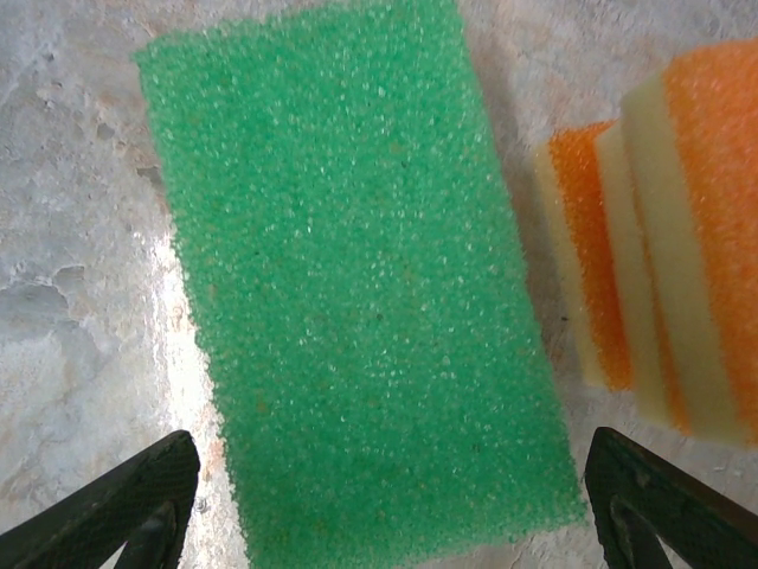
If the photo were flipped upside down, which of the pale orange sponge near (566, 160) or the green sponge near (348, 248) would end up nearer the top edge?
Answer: The green sponge.
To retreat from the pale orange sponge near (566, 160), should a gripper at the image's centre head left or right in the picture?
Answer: Left.
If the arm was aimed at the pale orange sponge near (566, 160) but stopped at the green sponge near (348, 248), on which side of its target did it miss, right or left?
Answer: Left.
